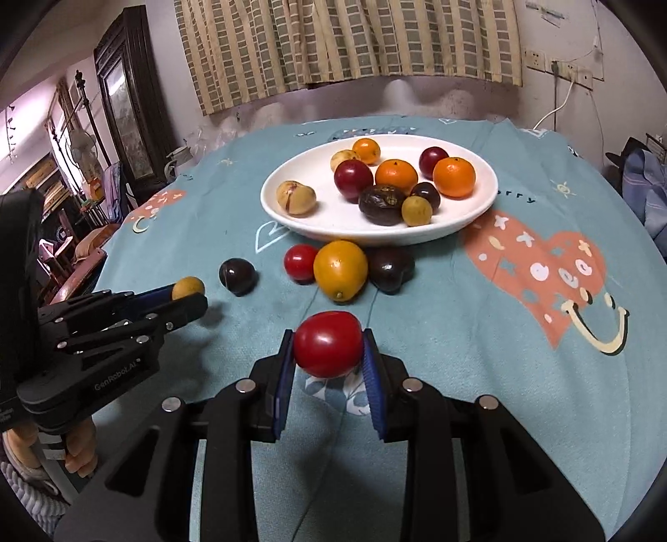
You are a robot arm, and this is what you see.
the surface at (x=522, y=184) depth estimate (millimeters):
234
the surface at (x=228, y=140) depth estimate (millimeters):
1139
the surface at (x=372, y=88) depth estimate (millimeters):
831
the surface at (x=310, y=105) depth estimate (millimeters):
966
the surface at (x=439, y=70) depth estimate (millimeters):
641
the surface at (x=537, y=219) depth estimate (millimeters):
189
